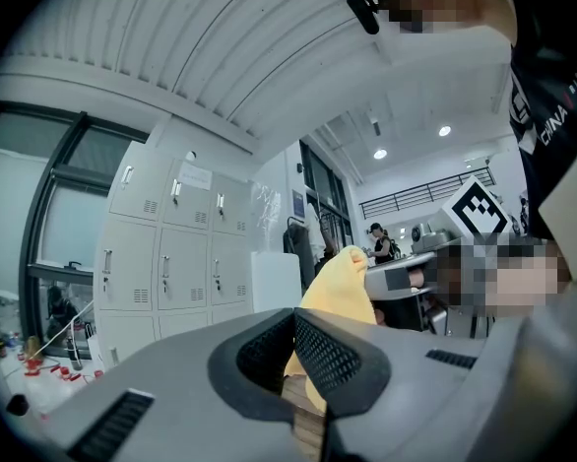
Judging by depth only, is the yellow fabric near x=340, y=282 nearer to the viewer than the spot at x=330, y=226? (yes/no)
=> Yes.
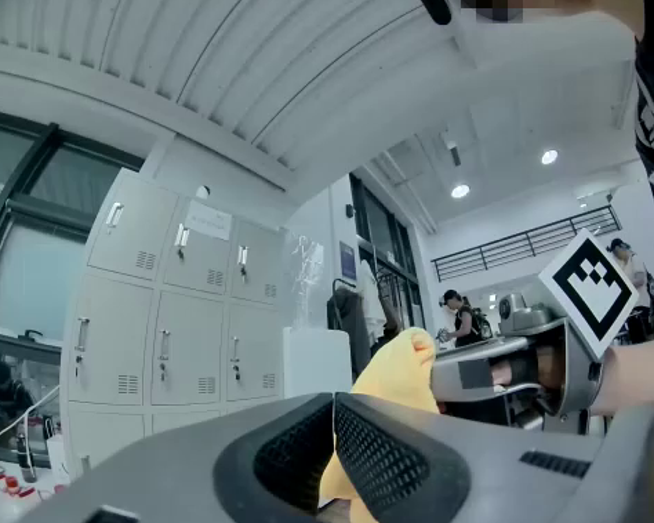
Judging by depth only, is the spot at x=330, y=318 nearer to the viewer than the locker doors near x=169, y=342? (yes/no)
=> No.
